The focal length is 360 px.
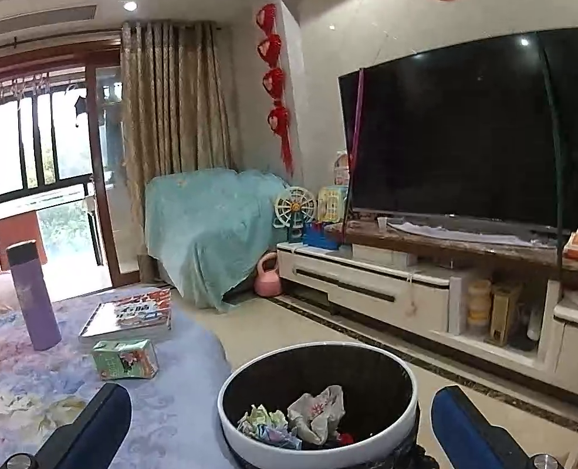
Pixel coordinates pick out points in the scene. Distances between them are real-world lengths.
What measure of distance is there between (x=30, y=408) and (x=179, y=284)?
180.0cm

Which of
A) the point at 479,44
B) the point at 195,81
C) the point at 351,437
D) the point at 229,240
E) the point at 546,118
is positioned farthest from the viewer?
the point at 195,81

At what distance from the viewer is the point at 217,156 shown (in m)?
2.856

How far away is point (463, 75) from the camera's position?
1141 millimetres

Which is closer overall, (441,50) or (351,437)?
(351,437)

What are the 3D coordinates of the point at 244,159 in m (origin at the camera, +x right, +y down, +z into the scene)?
(-0.354, -0.607, 2.863)

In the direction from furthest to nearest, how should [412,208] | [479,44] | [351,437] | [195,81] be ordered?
[195,81], [412,208], [479,44], [351,437]

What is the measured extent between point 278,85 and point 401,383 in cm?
213.4

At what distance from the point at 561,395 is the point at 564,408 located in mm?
73

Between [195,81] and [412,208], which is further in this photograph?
[195,81]

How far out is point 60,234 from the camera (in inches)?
128.40

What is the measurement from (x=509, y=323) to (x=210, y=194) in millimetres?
1830

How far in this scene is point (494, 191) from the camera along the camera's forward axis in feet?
3.738

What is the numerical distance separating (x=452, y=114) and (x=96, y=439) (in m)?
1.424

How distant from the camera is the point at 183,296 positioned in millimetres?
2068

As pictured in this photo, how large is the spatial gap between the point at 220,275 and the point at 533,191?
155.8 cm

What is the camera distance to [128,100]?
235.4 centimetres

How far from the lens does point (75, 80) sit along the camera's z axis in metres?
2.866

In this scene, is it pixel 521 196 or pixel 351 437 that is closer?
pixel 351 437

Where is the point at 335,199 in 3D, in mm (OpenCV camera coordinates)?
(242, -182, 1859)

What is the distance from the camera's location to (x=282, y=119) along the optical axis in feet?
7.177

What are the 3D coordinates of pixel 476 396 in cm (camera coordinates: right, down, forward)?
(59.7, 48.7, 94.1)

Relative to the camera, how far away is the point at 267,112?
2530mm
